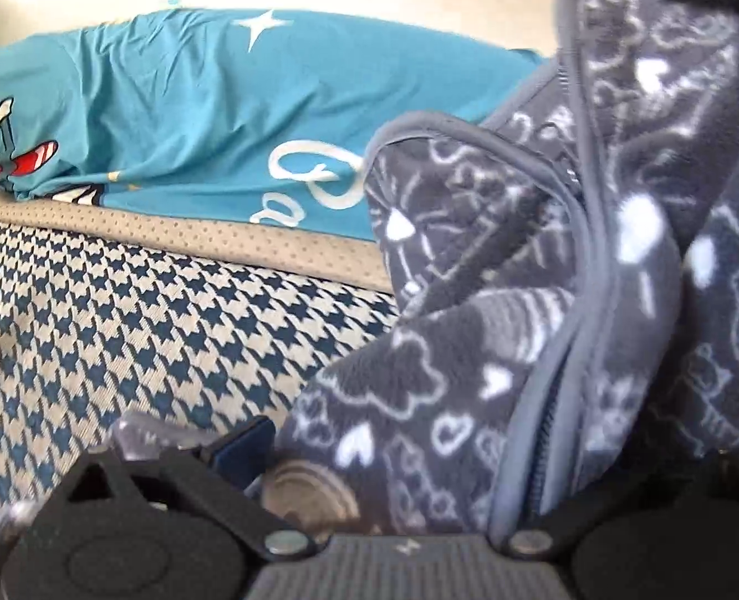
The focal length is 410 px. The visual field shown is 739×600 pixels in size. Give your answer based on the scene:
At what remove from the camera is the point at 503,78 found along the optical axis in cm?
24.3

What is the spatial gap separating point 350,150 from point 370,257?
76mm

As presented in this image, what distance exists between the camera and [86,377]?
19.1 centimetres

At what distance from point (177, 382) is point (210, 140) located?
0.565 feet

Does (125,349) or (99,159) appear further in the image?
(99,159)

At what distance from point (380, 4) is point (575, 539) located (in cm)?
37.4

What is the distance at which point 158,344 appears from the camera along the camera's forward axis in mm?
216

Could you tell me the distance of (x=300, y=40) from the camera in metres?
0.249

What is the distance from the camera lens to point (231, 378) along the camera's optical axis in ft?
0.679

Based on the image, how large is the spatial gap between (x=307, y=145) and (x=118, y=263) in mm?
162

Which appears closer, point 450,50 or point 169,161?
point 450,50

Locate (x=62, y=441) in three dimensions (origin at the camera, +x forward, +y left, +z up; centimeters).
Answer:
(16.0, 16.1, -6.9)

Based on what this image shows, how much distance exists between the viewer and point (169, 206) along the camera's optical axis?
28.3 centimetres

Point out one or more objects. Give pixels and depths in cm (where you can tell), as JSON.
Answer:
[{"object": "teal printed sheet", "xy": [176, 108], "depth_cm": 26.8}, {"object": "beige dotted strip", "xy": [204, 235], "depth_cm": 28.0}, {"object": "blue-and-cream houndstooth bed cover", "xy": [122, 340], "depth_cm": 21.4}, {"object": "grey fleece garment", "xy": [592, 274]}]

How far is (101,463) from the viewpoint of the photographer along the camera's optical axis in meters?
0.077

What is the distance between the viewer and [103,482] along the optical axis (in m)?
0.074

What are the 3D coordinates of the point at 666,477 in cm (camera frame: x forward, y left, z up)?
(6.7, -6.4, -3.9)

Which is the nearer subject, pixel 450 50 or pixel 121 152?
pixel 450 50
